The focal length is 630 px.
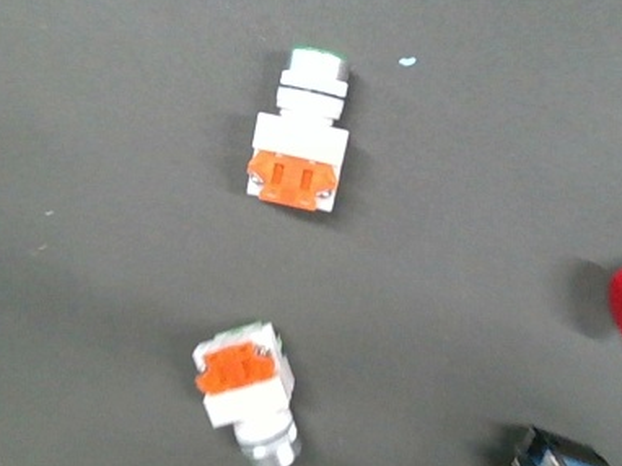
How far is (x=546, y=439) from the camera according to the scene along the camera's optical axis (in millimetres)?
286

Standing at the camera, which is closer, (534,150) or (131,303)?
(534,150)

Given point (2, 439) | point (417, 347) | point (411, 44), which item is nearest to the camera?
point (411, 44)

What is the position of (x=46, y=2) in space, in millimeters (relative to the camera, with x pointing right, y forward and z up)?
(-115, 280, 99)

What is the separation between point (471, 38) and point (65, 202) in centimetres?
19.4

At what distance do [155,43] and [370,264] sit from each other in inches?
5.34

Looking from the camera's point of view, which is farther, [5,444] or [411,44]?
[5,444]

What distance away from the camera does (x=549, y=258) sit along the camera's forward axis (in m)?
0.285

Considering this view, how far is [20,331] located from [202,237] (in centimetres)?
10.5

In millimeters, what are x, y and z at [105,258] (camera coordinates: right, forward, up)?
(-98, 297, -12)

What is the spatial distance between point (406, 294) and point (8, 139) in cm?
19.6

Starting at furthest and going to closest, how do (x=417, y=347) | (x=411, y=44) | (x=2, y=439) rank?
(x=2, y=439), (x=417, y=347), (x=411, y=44)

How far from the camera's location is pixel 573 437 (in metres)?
0.297

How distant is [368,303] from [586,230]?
102 mm

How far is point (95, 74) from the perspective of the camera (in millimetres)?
284

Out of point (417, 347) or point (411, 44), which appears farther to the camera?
point (417, 347)

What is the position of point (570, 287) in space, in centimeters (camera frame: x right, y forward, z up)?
(11.8, 28.6, -2.5)

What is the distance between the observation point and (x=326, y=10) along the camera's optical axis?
275 millimetres

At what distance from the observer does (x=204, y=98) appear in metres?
0.283

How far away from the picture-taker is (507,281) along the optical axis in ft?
0.944

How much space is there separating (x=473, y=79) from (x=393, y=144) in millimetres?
42

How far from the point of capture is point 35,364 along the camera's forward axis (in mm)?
308

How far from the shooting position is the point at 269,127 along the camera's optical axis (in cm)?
25.6
